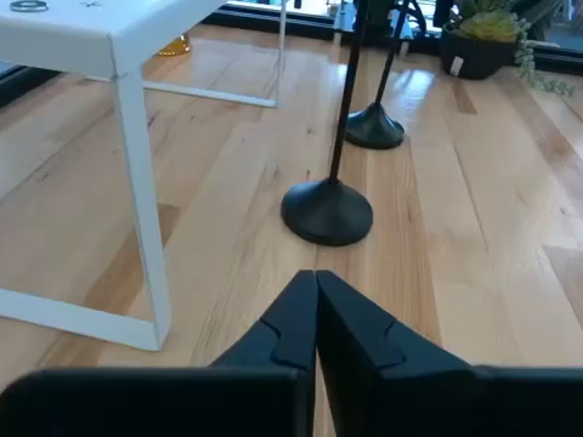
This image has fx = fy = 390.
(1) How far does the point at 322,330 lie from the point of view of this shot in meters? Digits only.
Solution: 0.088
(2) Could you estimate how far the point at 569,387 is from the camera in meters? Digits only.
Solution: 0.036
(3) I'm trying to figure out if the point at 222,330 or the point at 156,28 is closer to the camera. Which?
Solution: point at 156,28
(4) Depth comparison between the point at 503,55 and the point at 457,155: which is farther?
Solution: point at 503,55
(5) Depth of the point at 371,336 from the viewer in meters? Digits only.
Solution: 0.068
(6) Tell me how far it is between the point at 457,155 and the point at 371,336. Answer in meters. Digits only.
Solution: 0.376
